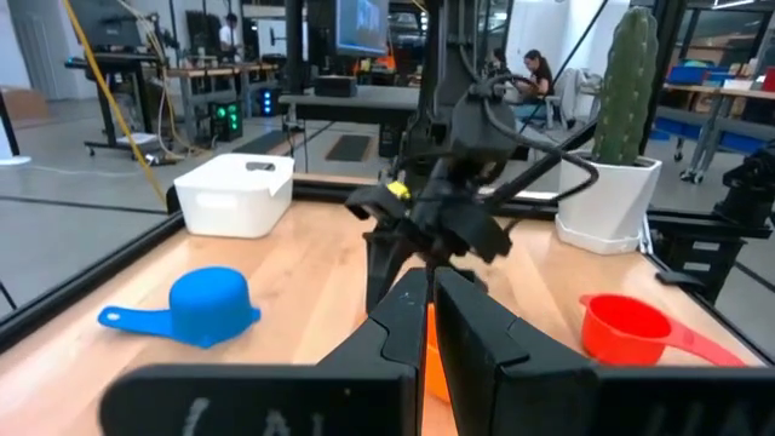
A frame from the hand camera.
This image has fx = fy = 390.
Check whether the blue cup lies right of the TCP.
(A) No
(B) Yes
(A) No

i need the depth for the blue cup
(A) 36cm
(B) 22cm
(A) 36cm

